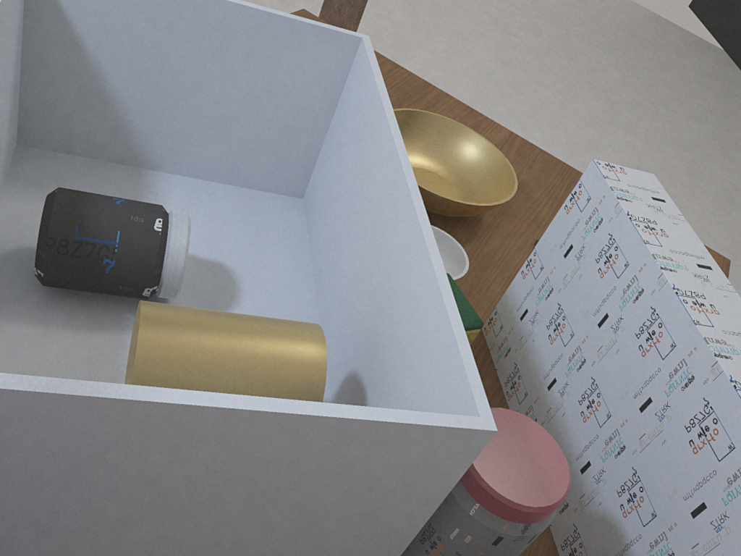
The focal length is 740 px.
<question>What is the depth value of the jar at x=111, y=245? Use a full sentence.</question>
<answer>In this image, the depth of the jar at x=111, y=245 is roughly 19 in.</answer>
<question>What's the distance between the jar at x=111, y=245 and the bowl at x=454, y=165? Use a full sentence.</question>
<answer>The Euclidean distance from the jar at x=111, y=245 to the bowl at x=454, y=165 measures 17 in.</answer>
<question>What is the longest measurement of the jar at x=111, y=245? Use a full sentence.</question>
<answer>The object referred to as the jar at x=111, y=245 is roughly 4 in long.</answer>
